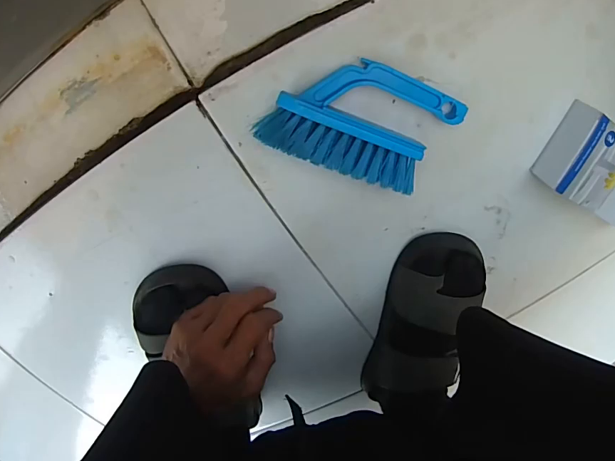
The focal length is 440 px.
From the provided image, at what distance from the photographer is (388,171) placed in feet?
1.057

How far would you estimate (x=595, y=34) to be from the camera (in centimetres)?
29.2

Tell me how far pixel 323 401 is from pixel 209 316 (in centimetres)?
25.0

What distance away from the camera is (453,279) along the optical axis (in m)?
0.390

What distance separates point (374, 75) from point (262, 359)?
24.7 cm

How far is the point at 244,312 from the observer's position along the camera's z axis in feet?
1.122

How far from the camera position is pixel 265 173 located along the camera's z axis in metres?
0.341

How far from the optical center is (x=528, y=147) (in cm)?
35.3

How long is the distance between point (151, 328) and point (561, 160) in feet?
1.364

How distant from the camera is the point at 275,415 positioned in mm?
512

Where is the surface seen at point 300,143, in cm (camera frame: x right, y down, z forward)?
(-0.5, -6.0, 30.3)

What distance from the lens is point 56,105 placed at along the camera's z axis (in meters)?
0.310

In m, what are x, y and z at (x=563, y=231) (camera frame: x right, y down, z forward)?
(0.275, 0.008, 0.419)

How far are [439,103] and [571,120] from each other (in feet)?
0.472

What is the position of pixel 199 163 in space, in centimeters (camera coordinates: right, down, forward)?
(-8.5, -5.0, 33.1)

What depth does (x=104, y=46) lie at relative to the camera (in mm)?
289

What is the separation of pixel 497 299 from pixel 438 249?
0.132 metres
